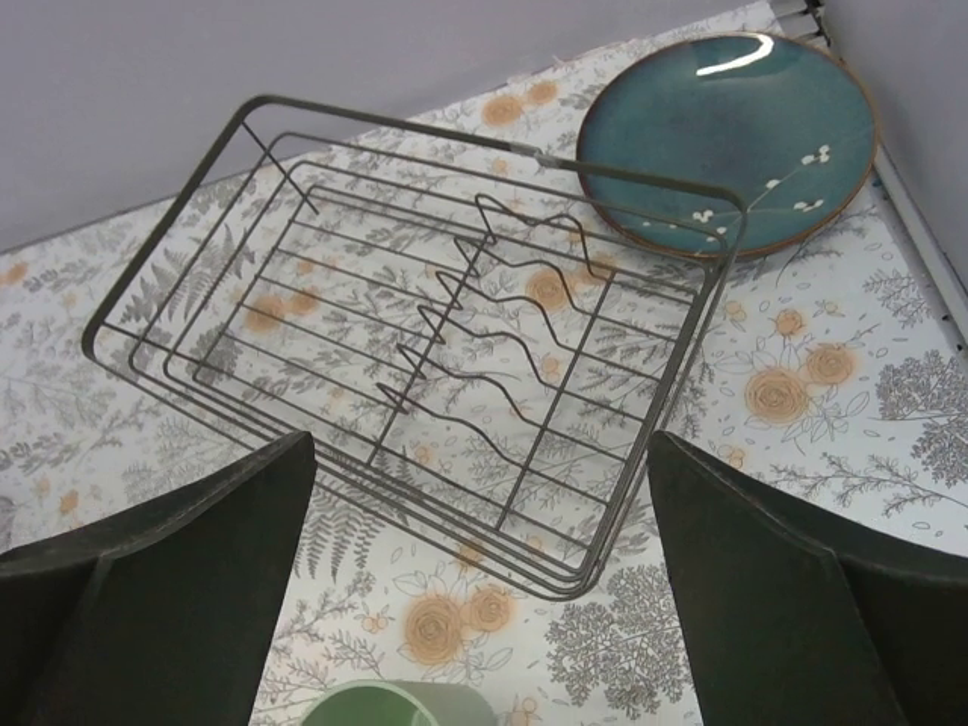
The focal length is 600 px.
### Given the rack located at (x=412, y=294) and the pale green cup, which one is closer to the end-effector's fingertips?
The pale green cup

### Depth from the camera, the pale green cup as reference: is the round teal plate located at (x=758, y=114) closer or farther?
Farther

### Horizontal direction for moving the round teal plate located at (x=758, y=114) to the rack located at (x=412, y=294)? (left/right)
Left

